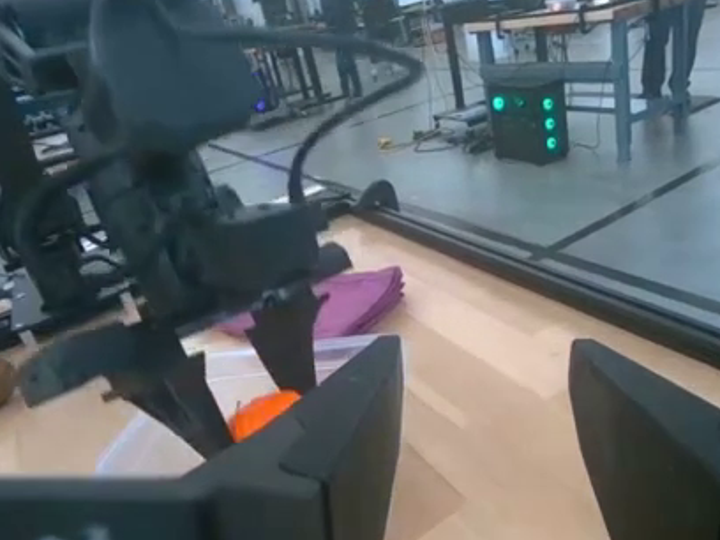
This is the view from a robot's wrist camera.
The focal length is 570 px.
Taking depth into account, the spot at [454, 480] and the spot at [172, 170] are 0.244 metres apart.
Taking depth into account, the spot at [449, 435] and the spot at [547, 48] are 3.661 metres apart.
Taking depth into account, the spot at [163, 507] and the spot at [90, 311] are 0.748 metres apart.
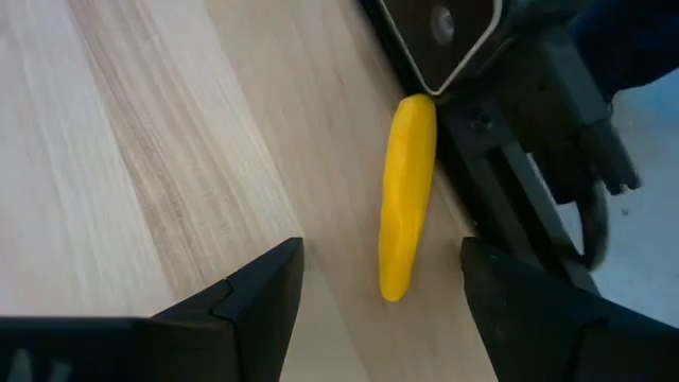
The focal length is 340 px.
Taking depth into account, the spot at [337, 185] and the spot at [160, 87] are 0.067 metres apart.
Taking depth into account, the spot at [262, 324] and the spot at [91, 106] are 0.095 metres apart.
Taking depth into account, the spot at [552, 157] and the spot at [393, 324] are 0.065 metres apart.
